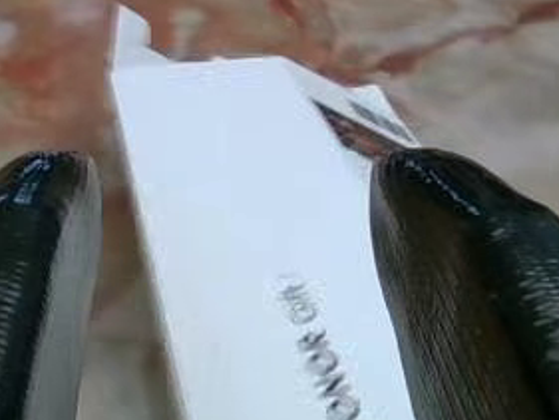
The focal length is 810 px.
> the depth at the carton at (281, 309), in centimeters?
~18.1 centimeters
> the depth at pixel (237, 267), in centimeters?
~19.1 centimeters
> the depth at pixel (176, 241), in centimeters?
~19.6 centimeters
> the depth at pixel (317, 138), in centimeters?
~23.8 centimeters
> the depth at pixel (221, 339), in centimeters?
~17.3 centimeters
